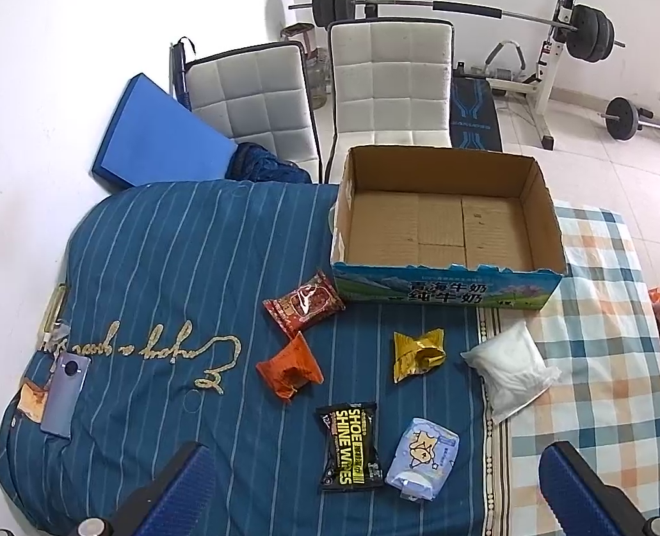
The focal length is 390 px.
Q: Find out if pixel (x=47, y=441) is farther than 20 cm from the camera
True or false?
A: true
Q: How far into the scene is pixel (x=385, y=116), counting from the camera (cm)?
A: Maybe 123.8 cm.
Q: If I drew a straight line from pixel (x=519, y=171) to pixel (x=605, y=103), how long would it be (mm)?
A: 2101 mm or so.
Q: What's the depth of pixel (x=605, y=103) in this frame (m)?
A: 1.901 m or so.
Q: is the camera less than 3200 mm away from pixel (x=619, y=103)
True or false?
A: true
